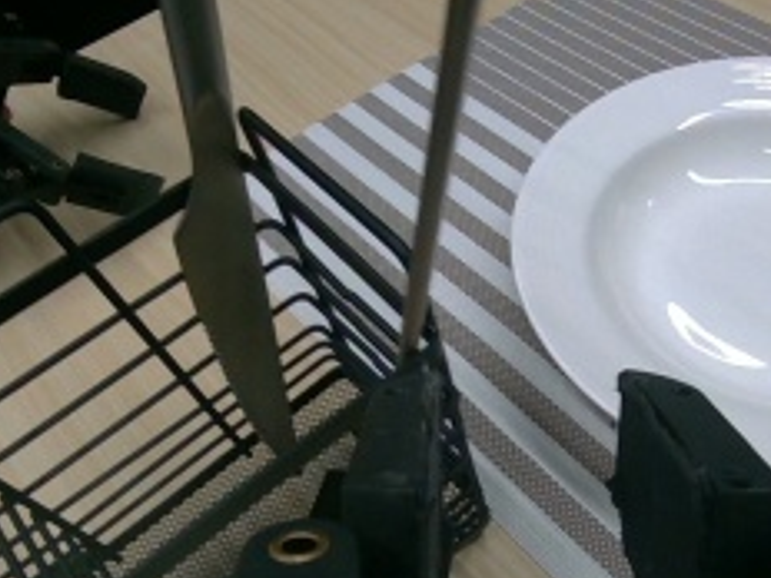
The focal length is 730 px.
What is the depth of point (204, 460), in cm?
27.7
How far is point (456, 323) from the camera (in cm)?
30.3
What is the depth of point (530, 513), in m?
0.256
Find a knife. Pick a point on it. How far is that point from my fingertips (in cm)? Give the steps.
Where the fingertips would meet: at (524, 423), depth ≈ 11.2 cm
Knife: at (217, 240), depth ≈ 17.9 cm
Ahead = object depth − fingertip depth = 17.9 − 11.2 = 6.7 cm
Right of the fingertips ≈ -7.1 cm
Down from the fingertips ≈ -4.1 cm
Straight-line distance = √(ahead² + right² + down²) = √(6.7² + (-7.1)² + (-4.1)²) = 10.6 cm
